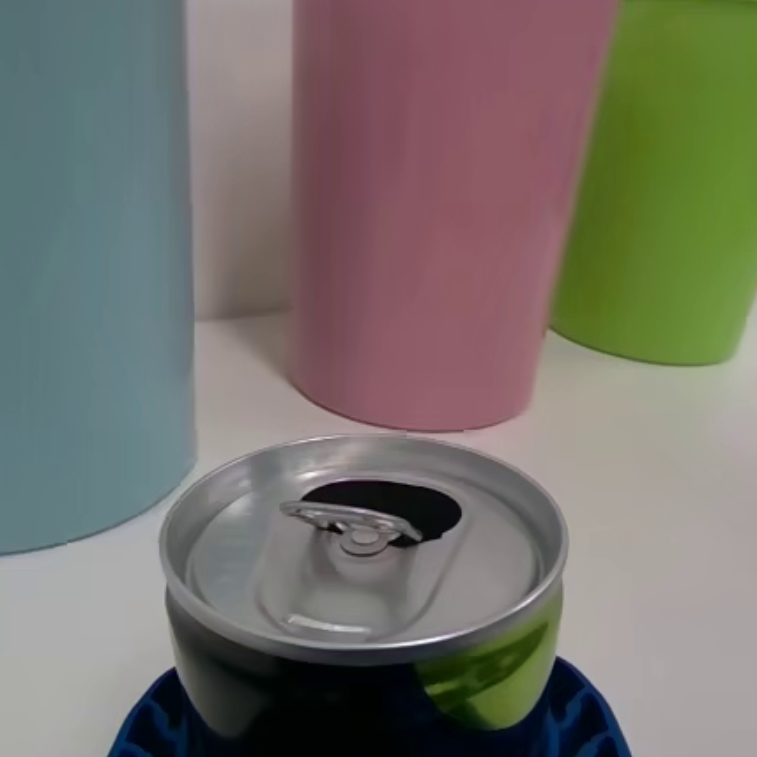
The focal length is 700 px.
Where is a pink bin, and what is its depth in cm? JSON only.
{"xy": [441, 124], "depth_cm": 30.1}
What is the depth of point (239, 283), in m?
0.498
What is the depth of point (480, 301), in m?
0.345
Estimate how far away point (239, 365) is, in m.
0.438
